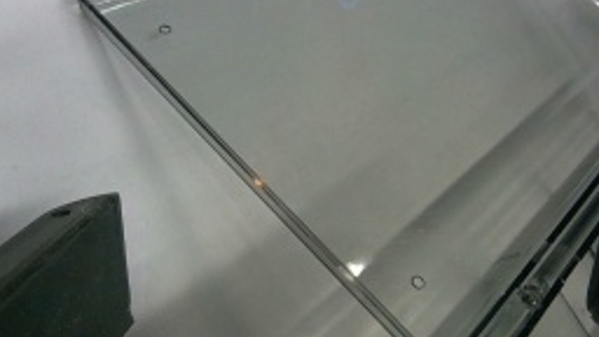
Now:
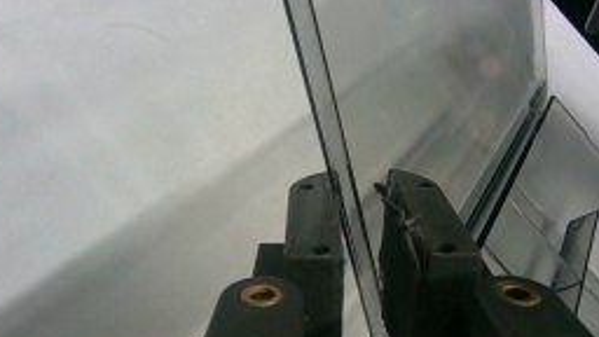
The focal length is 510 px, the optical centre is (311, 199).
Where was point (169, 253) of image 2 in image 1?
[229, 209]
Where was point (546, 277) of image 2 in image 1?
out of view
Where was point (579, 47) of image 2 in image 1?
out of view
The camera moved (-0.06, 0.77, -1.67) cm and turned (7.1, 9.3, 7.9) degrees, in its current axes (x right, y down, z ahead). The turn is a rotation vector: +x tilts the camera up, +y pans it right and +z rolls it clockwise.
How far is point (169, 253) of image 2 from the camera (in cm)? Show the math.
Match in image 1: (229, 209)
Lens distortion: small
Without the rotation = (229, 209) rotated by (-7.1, -9.3, -7.9) degrees = (146, 292)
Shift in y = 292 - 253 = 39 px
Pixels from centre = 292 - 199 = 93 px
Depth = (focal length × move down - pixels from centre × move ahead) / shift = (510 × 0.77 - 93 × (-1.67)) / 39 = (392.7 - (-155.31)) / 39 = 548.01 / 39 = 14.1 cm
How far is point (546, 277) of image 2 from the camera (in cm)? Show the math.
Match in image 1: out of view, so can't triangulate
Depth ≈ 22.8 cm
